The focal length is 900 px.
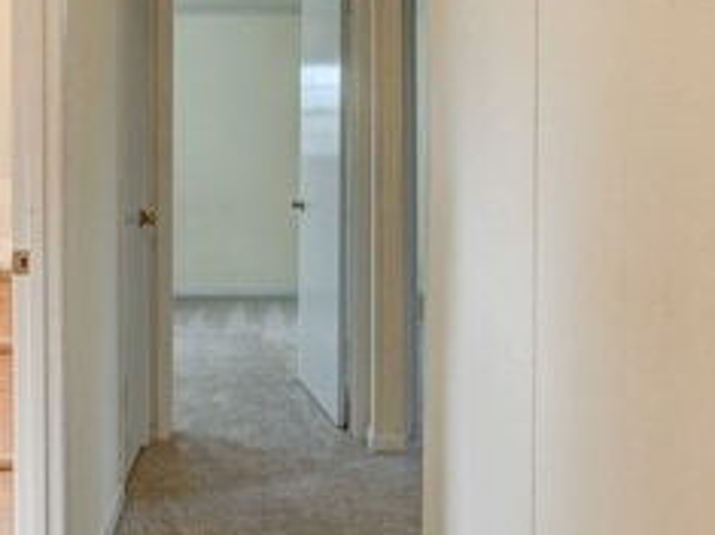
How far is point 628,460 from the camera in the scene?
121 centimetres

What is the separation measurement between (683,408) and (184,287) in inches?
261

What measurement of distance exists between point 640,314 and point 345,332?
281 centimetres

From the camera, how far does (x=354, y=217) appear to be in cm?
375

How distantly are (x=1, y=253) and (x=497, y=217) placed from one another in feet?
4.55

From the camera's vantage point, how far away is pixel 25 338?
2048mm

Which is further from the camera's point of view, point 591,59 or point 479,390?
point 479,390

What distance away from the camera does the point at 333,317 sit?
405cm

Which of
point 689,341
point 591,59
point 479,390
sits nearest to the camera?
point 689,341

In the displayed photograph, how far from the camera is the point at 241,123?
24.2 ft

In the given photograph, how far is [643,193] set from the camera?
44.9 inches

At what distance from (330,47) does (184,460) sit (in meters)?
1.89

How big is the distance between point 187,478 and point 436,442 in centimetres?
126

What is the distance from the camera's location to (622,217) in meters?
1.20

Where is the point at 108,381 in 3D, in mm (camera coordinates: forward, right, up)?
(2742, -775, -348)

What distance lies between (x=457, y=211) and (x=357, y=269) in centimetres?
166

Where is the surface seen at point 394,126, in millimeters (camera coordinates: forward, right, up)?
(3654, 129, 575)

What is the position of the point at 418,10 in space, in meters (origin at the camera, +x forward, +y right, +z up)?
(3.78, 0.24, 1.08)

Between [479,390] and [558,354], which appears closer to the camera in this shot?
[558,354]

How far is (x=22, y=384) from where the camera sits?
2062 millimetres

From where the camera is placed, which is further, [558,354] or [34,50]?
[34,50]

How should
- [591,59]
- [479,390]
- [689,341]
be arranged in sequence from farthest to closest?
1. [479,390]
2. [591,59]
3. [689,341]

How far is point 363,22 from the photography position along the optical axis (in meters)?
3.66
